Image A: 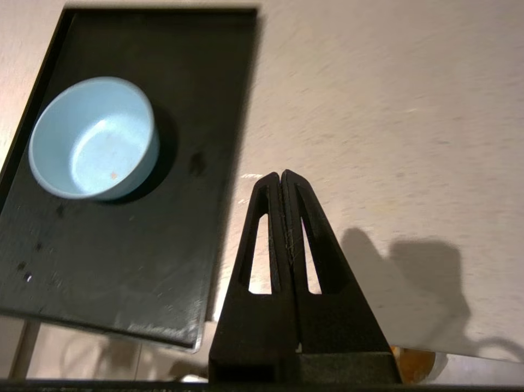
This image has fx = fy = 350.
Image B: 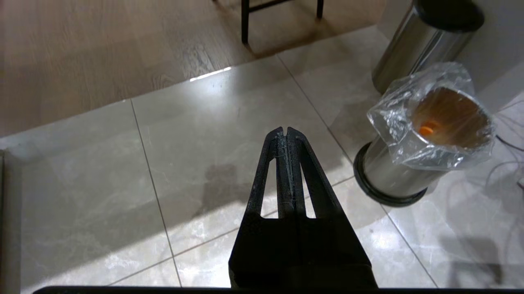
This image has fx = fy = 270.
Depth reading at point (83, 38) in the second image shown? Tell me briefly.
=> I'd estimate 1205 mm.
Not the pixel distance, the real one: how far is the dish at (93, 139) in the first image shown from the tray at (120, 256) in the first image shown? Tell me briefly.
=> Roughly 136 mm in a straight line.
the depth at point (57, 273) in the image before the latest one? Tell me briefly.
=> I'd say 332 mm.
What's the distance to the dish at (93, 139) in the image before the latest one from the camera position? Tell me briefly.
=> Depth: 376 mm.
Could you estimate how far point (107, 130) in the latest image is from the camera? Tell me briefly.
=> It's roughly 941 mm from the lens.
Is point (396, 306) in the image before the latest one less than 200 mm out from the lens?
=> no
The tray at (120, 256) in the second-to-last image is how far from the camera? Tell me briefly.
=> Roughly 330 mm from the viewpoint.
